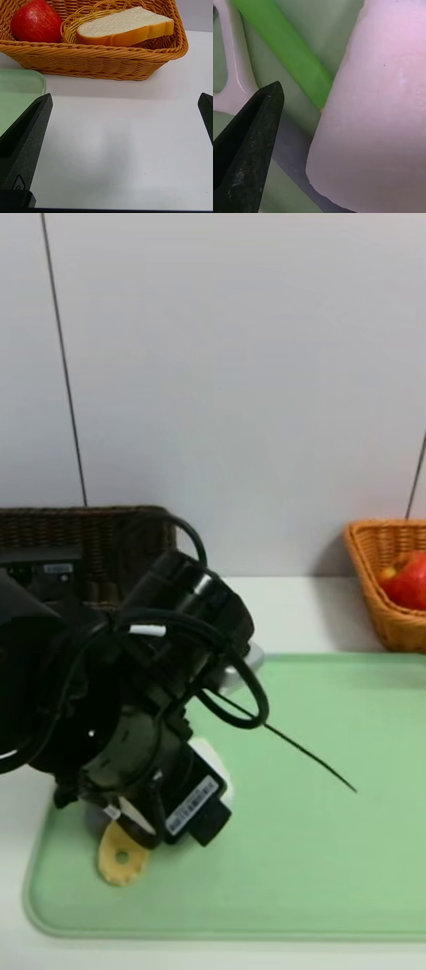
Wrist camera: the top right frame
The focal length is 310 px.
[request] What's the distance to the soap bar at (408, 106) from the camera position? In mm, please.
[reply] 102 millimetres
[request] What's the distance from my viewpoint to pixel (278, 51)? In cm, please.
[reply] 14.5 centimetres
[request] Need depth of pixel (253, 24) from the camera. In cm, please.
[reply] 14.6 centimetres
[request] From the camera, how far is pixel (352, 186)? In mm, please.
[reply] 116 millimetres
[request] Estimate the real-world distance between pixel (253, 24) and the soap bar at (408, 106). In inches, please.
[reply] 3.2 inches
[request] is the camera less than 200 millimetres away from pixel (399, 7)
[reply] yes
